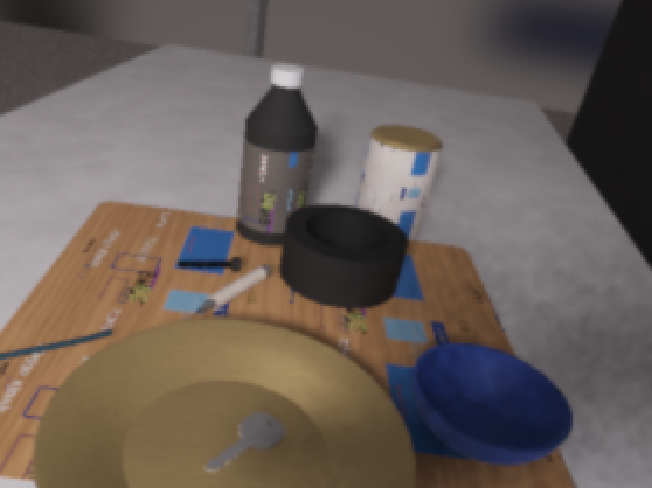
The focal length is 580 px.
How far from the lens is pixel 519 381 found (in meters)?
0.425

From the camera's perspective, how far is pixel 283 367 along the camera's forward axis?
0.412 m

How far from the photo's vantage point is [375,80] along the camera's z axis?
1345 millimetres

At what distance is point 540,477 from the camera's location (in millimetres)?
379

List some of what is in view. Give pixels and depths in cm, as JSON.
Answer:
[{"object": "bowl", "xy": [489, 405], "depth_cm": 42.6}, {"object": "marker", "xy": [237, 288], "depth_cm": 49.4}, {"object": "key", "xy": [251, 435], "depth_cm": 35.5}, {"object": "bottle", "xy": [276, 159], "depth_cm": 54.9}]

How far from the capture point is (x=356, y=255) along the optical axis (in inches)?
19.70

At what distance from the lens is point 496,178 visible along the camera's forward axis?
0.878 meters

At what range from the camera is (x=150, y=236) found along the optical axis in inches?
22.38

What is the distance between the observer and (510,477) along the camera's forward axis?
0.374m
